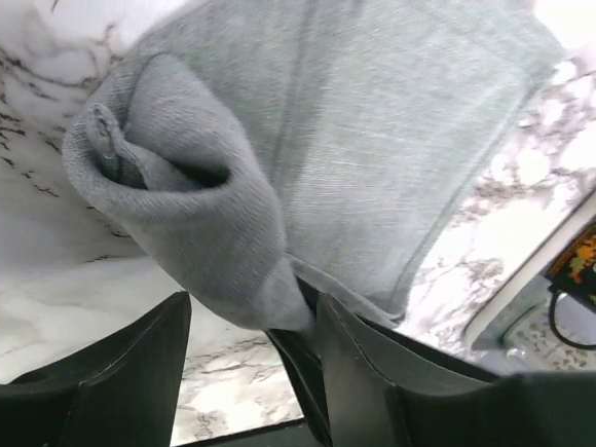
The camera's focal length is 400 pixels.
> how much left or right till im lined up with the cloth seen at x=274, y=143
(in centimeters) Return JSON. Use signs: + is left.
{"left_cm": -0.8}
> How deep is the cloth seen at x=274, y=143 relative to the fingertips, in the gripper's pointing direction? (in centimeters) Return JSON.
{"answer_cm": 5.2}
